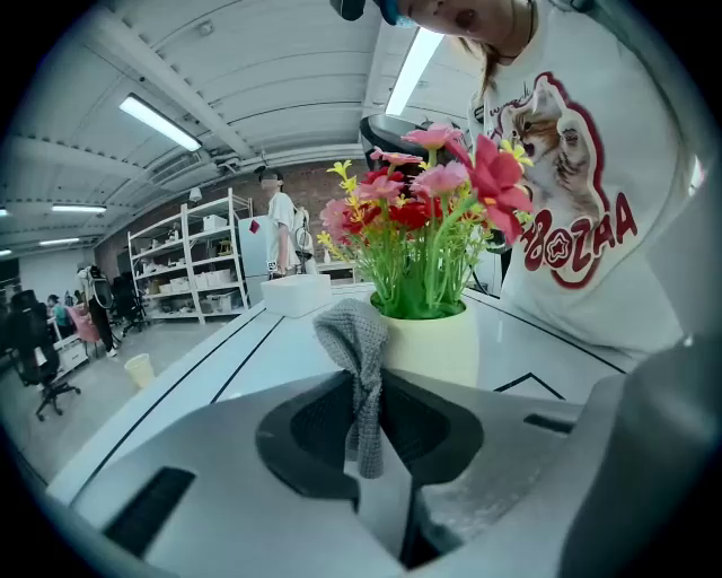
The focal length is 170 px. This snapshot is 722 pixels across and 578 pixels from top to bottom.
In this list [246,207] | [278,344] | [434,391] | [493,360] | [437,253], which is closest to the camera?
[434,391]

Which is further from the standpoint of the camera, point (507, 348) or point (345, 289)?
point (345, 289)

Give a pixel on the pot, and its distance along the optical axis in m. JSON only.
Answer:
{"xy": [434, 346], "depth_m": 0.102}

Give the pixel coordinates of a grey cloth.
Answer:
(359, 362)

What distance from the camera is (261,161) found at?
220.3 centimetres

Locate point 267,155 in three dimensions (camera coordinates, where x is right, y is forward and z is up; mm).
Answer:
(-1522, 2133, 2117)

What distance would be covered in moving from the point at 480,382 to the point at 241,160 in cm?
377.1

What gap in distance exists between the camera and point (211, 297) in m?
2.186

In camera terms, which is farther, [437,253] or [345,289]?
[345,289]

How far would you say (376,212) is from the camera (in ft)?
0.359

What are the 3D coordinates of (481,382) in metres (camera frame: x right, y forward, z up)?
(0.117, 0.136, -0.095)

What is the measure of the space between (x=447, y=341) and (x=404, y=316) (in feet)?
0.114

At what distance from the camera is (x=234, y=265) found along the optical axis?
2.598m

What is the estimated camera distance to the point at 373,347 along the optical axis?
0.086 metres

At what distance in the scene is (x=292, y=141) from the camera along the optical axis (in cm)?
229.9

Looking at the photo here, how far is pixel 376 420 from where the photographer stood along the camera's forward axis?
0.079m

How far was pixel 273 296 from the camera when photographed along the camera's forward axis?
355 mm

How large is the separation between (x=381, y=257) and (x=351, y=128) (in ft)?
10.700

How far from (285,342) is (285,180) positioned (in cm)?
331.1
